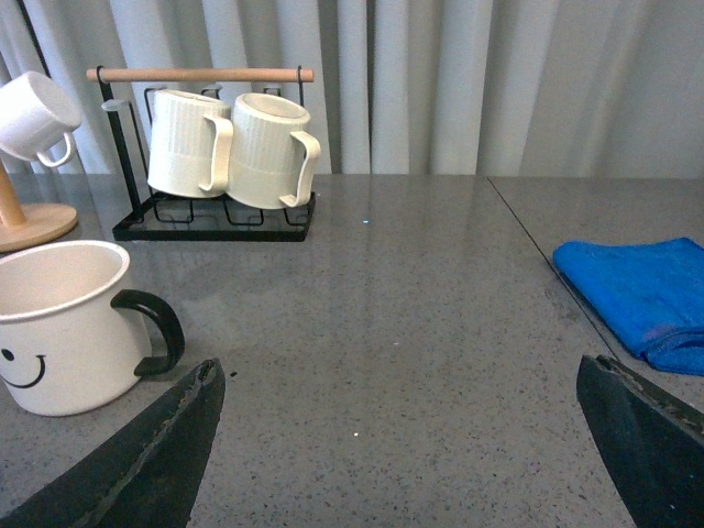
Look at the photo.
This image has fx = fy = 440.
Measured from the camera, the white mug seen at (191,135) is 17 inches away.
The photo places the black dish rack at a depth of 22 inches.
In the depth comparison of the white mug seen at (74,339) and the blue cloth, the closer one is the white mug.
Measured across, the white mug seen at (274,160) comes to 3 inches.
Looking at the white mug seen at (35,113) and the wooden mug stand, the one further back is the wooden mug stand.
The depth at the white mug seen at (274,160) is 17 inches.
